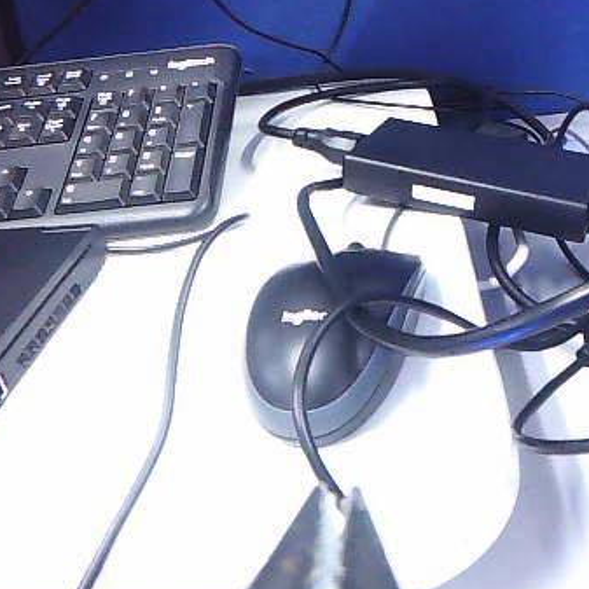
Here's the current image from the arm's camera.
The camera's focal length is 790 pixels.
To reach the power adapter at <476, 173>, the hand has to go right.
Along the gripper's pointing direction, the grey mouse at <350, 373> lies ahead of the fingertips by one hundred twenty-nine millimetres.
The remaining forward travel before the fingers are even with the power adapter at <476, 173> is two hundred eighty-one millimetres.
